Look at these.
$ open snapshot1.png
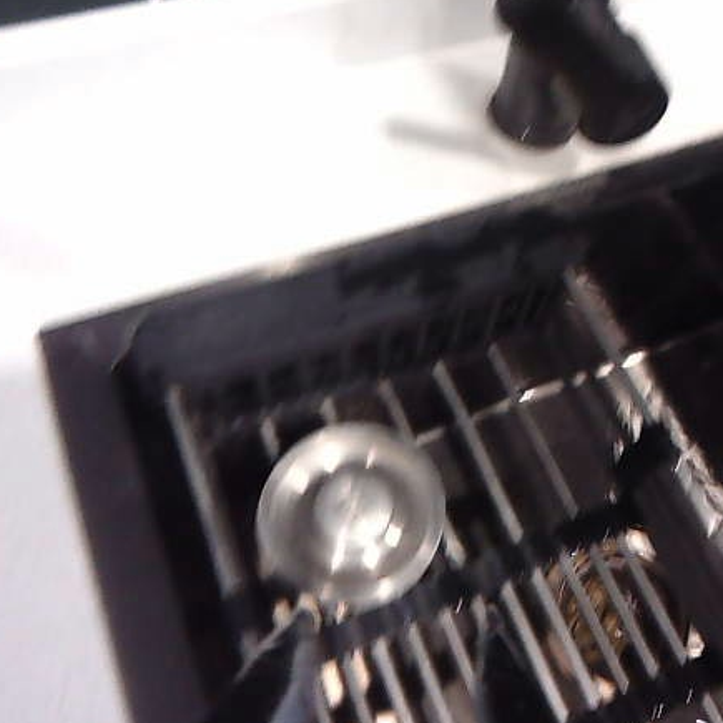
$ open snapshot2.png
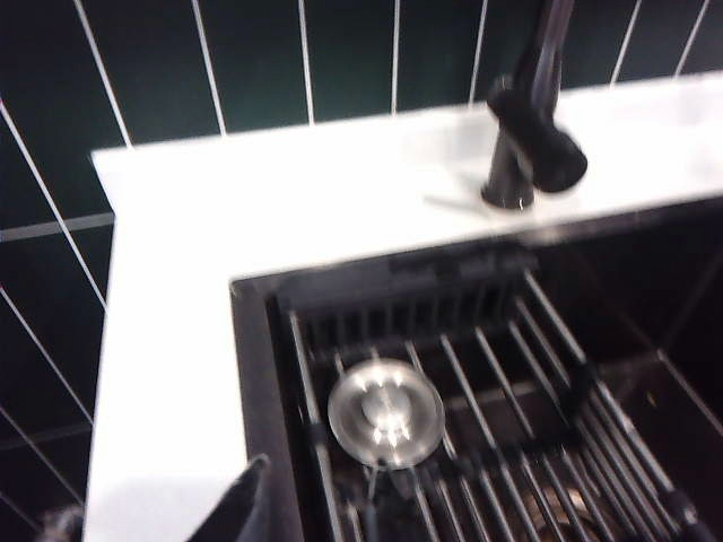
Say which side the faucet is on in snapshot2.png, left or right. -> Right.
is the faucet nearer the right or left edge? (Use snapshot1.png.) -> Right.
